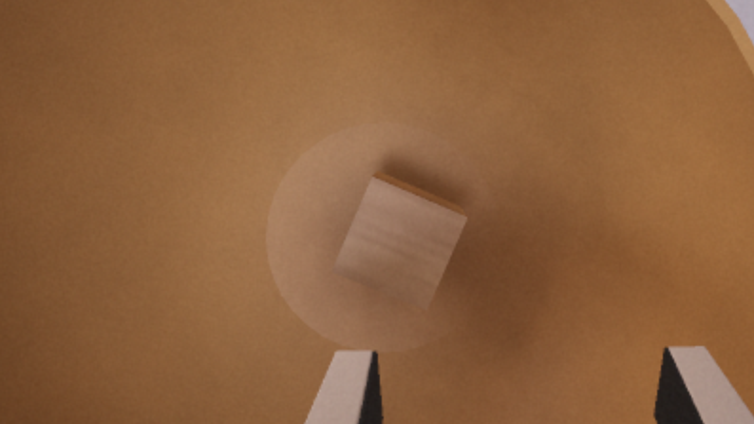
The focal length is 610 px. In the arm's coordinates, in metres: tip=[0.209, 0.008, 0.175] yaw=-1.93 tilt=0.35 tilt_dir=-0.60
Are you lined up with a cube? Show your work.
Cube: pixel (399, 240)
Going straight down, the gripper lands at: (473, 280)
Gap right in the picture ≈ -0.024 m
Gap up in the picture ≈ 0.020 m
Picture right, in the arm's axes = (cos(yaw), sin(yaw)) = (cos(-1.93), sin(-1.93)) = (-0.352, -0.936)
Picture up, in the arm's axes = (-sin(yaw), cos(yaw)) = (0.936, -0.352)
Move = gap right × picture right + gap up × picture up = -0.024 × (-0.352, -0.936) + 0.020 × (0.936, -0.352) = (0.027, 0.015) m
New position = tip + move = (0.209, 0.008) + (0.027, 0.015) = (0.236, 0.023) m
Length of the move = √(0.027² + 0.015²) = 0.031 m
Lined up (within 0.02 m)? 0.031 ≥ 0.02, so no
